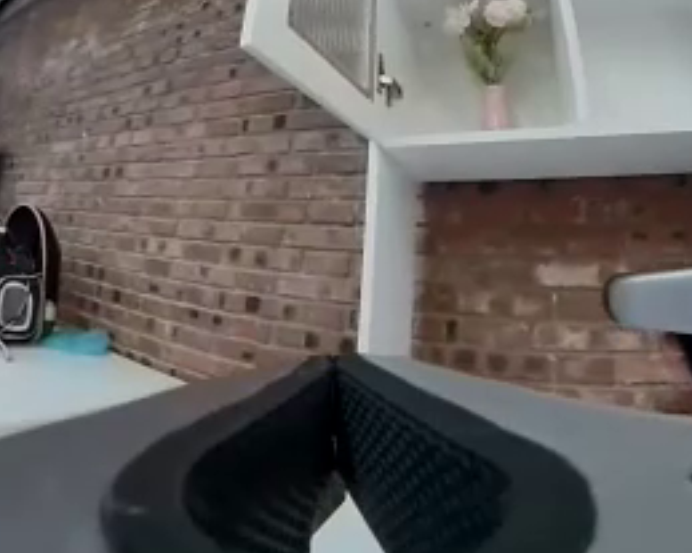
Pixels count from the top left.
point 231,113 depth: 1.048 m.
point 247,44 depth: 0.283 m.
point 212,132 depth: 1.073 m.
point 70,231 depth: 1.351 m.
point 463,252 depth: 0.808 m.
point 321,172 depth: 0.935 m.
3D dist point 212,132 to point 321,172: 0.393 m.
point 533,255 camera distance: 0.755 m.
